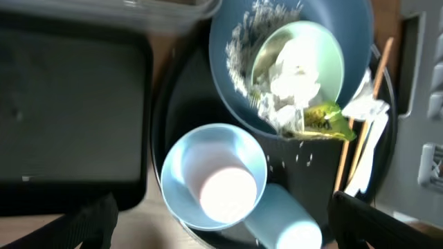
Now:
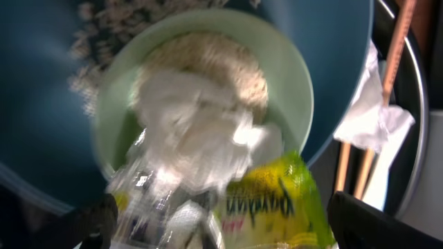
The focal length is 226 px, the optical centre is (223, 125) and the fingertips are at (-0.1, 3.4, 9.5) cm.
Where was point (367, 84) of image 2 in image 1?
[364, 86]
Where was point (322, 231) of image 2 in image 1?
[347, 133]
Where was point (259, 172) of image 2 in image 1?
[312, 110]
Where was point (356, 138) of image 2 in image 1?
[358, 115]
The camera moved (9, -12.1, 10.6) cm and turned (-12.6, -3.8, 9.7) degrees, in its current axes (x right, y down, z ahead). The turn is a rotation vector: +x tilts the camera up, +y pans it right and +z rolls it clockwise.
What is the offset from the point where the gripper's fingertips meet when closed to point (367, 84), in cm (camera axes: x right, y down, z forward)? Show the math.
Same point in image 1: (364, 86)
Lens distortion: small
Corrected for the turn = (364, 86) rotated by (12.6, 3.8, -9.7) degrees = (384, 0)
Shift in y = 0 - 84 = -84 px
Pixels from centre = 0 - 125 = -125 px
Depth = (focal length * move down - pixels from centre * move ahead) / shift = (226 * (-12.1) - (-125) * 10.6) / (-84) = (-2734.6 - (-1325)) / (-84) = -1409.6 / (-84) = 16.8 cm
Right of the camera = (x - centre x) * depth / focal length = (367 - 223) * 16.8 / 226 = 10.7 cm
Down from the camera = (y - centre y) * depth / focal length = (84 - 125) * 16.8 / 226 = -3.0 cm
Offset = (right, down, depth) - fingertips = (10.7, -3.0, 16.8) - (-0.1, 3.4, 9.5) = (10.8, -6.4, 7.3) cm
Between the fingers? no
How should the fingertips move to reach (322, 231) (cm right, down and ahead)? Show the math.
Same point in image 1: (347, 133)
Lens distortion: small
Corrected for the turn = (347, 133) rotated by (12.6, 3.8, -9.7) degrees = (366, 58)
Shift in y = 58 - 231 = -173 px
Pixels from centre = 58 - 125 = -67 px
Depth = (focal length * move down - pixels from centre * move ahead) / shift = (226 * (-12.1) - (-67) * 10.6) / (-173) = (-2734.6 - (-710.2)) / (-173) = -2024.4 / (-173) = 11.7 cm
Right of the camera = (x - centre x) * depth / focal length = (322 - 223) * 11.7 / 226 = 5.1 cm
Down from the camera = (y - centre y) * depth / focal length = (231 - 125) * 11.7 / 226 = 5.5 cm
Offset = (right, down, depth) - fingertips = (5.1, 5.5, 11.7) - (-0.1, 3.4, 9.5) = (5.2, 2.1, 2.2) cm
Between the fingers? no
